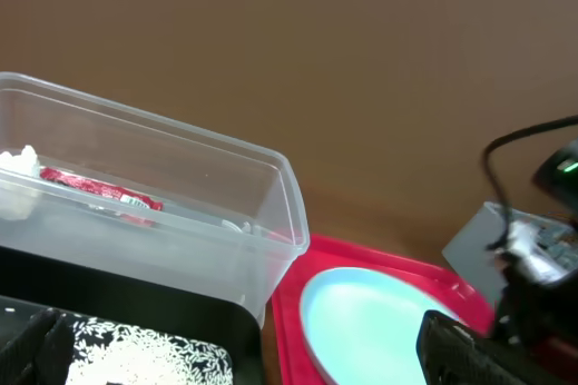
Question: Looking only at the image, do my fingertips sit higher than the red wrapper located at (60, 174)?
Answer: no

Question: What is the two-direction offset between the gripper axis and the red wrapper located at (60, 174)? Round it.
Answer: 21 centimetres to the left / 8 centimetres down

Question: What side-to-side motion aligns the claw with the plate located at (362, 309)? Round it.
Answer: 12 centimetres to the right

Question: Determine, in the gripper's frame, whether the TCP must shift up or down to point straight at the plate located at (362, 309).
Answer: down

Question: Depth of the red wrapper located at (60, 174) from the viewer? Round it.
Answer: 40 centimetres

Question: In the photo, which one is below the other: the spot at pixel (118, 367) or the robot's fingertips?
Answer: the spot at pixel (118, 367)

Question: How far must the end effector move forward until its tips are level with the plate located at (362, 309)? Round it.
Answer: 22 centimetres

